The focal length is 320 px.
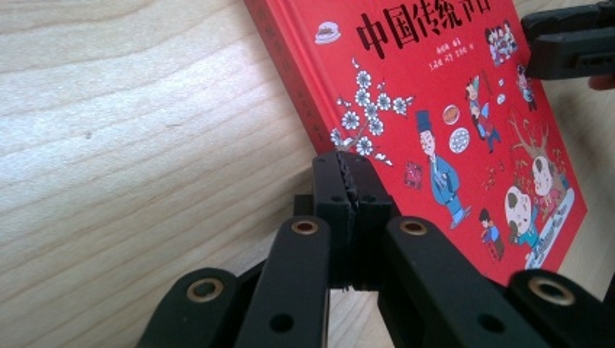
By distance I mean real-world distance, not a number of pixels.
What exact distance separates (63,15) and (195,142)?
0.142ft

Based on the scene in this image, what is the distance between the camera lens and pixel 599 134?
280 millimetres

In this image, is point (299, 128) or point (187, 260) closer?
point (187, 260)

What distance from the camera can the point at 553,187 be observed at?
187mm

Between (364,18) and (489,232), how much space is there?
107 millimetres

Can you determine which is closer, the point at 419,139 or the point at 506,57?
the point at 419,139

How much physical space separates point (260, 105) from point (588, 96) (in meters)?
0.32

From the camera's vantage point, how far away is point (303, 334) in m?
0.05

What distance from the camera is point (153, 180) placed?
8.3cm

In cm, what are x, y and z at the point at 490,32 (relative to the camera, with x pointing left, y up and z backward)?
(-10.0, 7.6, -16.9)

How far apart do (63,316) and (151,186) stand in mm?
34

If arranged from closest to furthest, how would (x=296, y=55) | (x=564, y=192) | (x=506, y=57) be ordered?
(x=296, y=55)
(x=506, y=57)
(x=564, y=192)

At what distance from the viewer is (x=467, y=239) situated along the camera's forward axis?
0.13 metres

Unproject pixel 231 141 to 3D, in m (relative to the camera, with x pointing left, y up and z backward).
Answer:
(0.023, 0.010, -0.096)

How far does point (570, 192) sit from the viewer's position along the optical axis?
20.1 centimetres

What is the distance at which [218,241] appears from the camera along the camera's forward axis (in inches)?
3.52

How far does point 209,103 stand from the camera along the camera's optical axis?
3.68 inches

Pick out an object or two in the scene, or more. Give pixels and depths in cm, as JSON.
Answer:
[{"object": "wooden table", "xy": [132, 138], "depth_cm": 8.1}, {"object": "red book", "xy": [466, 122], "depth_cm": 14.3}]
